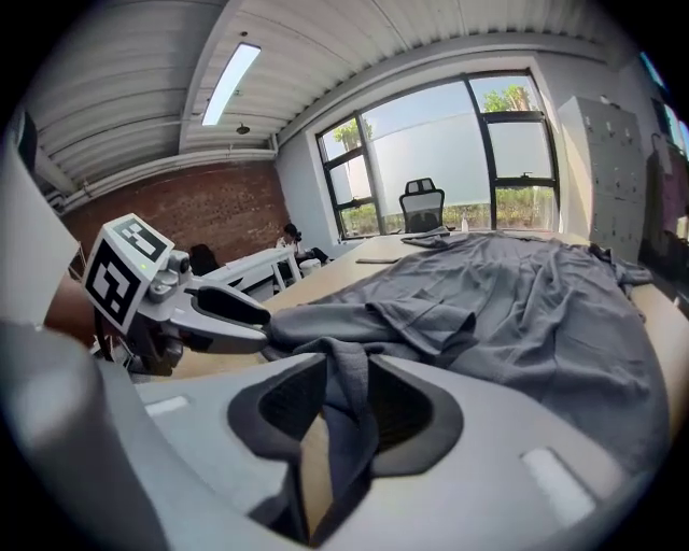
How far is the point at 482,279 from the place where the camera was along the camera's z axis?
230mm

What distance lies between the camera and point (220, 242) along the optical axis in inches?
94.57

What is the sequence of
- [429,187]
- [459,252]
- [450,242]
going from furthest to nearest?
[429,187] → [450,242] → [459,252]

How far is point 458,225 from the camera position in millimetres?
1995

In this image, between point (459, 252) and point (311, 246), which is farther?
point (311, 246)

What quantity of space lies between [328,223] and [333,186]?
2.345 feet

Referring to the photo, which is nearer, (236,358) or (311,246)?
(236,358)

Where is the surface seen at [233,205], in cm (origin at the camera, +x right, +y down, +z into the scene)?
(-208.0, -130.7, 249.1)

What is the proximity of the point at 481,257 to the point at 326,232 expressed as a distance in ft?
9.635

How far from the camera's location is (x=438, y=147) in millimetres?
1661

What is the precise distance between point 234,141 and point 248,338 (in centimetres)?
380.0

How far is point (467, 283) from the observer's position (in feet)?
0.787

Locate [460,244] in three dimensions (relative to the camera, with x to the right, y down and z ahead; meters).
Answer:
(0.354, -0.097, 0.440)

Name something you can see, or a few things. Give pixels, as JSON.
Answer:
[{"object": "grey cloth", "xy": [350, 431]}]

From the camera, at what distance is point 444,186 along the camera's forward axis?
1870 millimetres

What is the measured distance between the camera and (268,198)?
9.911ft

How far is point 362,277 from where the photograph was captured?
15.89 inches

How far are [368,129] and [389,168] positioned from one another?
0.739 meters
